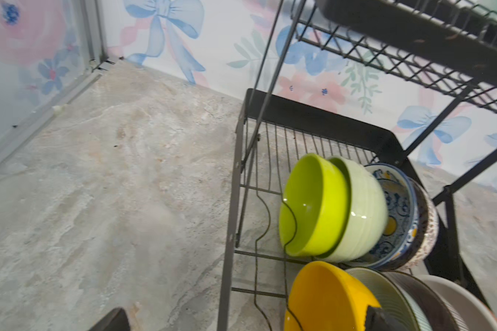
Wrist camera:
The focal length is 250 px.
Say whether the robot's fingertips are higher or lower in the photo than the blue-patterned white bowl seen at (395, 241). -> lower
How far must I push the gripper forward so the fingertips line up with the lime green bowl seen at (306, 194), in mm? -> 202 millimetres
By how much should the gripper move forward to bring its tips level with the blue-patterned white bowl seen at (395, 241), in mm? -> 131 millimetres
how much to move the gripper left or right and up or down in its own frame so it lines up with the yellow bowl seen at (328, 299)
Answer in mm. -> right: 66 millimetres, down: 89 millimetres
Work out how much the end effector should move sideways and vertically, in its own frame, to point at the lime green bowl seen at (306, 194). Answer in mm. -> right: 72 millimetres, down: 68 millimetres
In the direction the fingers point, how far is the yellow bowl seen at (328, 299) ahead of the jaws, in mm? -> 77 millimetres
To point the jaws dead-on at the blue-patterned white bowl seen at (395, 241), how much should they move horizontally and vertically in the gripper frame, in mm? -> right: 147 millimetres, down: 78 millimetres
